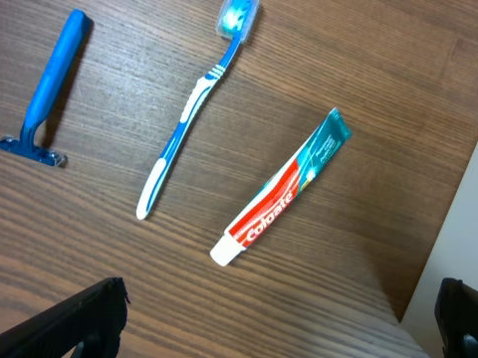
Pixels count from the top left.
- Would a coin placed midway between the blue razor seen at 22,147 and the toothpaste tube seen at 284,187 be on the right of the toothpaste tube seen at 284,187 in the photo?
- No
- Of the two sideways gaps around the blue razor seen at 22,147, is the gap to the left border the larger one?
- No
